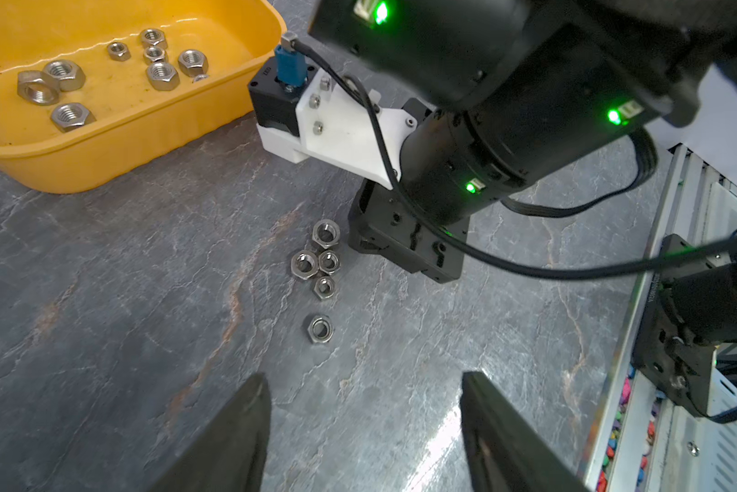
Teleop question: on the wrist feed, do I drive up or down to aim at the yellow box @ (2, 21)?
up
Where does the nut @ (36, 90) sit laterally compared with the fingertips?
10.5in left
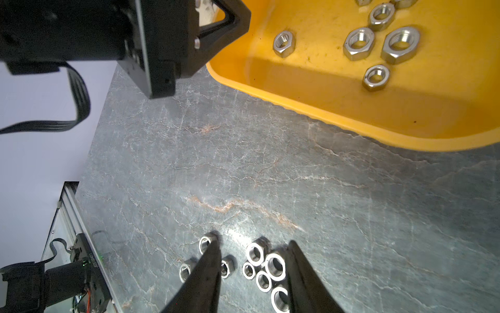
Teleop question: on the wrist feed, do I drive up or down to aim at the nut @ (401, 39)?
up
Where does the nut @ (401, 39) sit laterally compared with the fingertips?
5.0in right
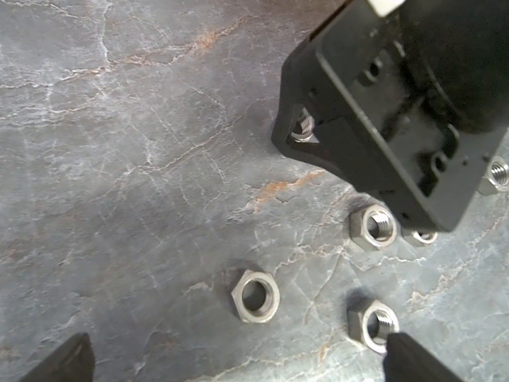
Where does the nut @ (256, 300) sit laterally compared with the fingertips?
0.5in right
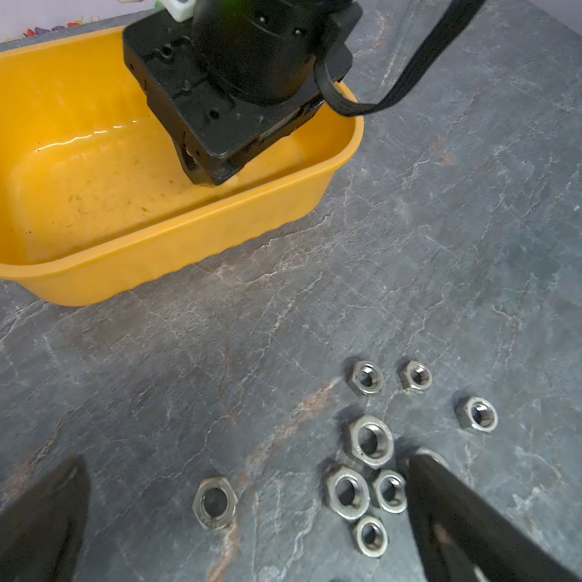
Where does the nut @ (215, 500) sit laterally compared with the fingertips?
0.6in left
